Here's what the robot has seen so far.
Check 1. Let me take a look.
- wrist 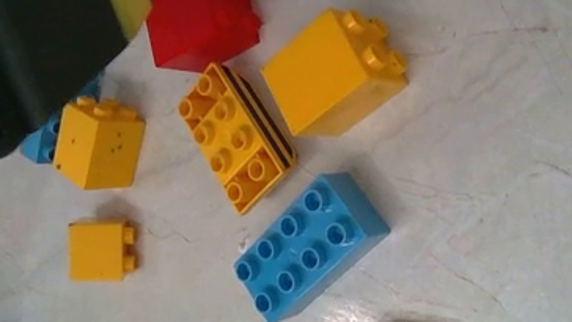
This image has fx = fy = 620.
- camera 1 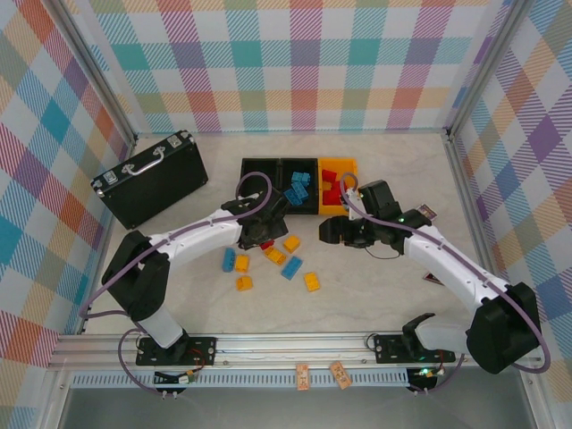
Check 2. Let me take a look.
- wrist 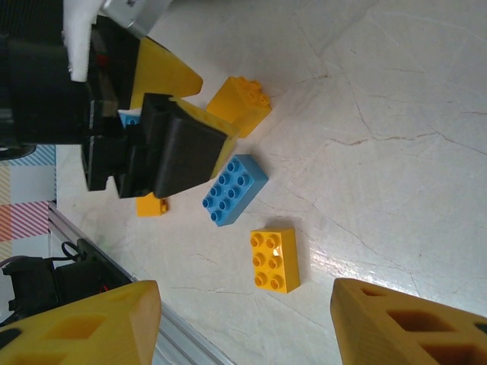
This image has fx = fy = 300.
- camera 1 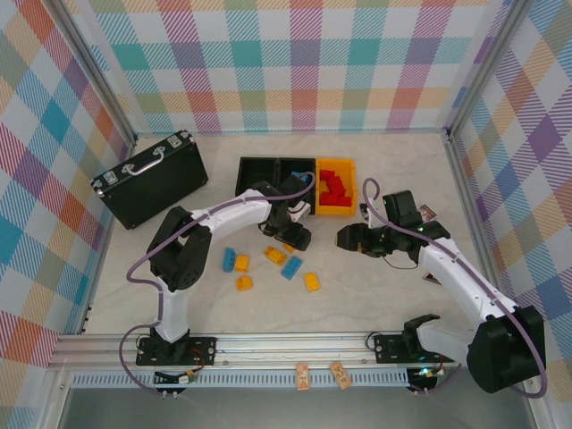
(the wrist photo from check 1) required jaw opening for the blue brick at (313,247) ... 1.3 inches
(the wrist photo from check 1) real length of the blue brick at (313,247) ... 2.6 inches
